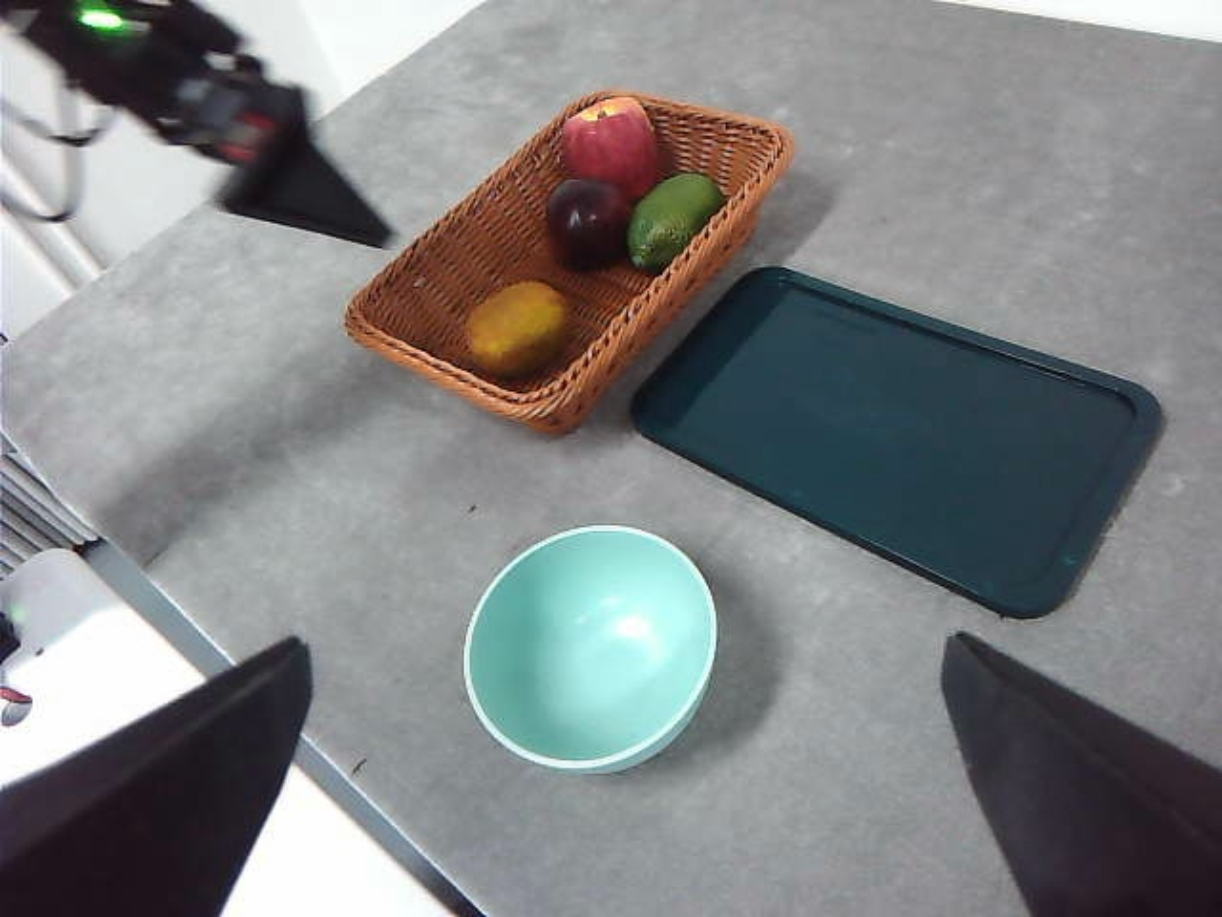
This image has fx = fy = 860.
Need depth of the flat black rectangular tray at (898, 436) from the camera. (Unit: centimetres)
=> Its depth is about 49.0 centimetres.
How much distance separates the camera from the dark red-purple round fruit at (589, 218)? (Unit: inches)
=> 22.6 inches.
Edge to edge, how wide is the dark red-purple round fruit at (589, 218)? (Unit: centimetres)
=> That'd be about 5.3 centimetres.
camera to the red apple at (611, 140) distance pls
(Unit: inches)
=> 23.7 inches from the camera.
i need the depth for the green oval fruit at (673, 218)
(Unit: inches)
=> It's about 22.1 inches away.
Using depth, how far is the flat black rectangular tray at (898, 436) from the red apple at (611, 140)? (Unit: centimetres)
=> Approximately 28.9 centimetres.
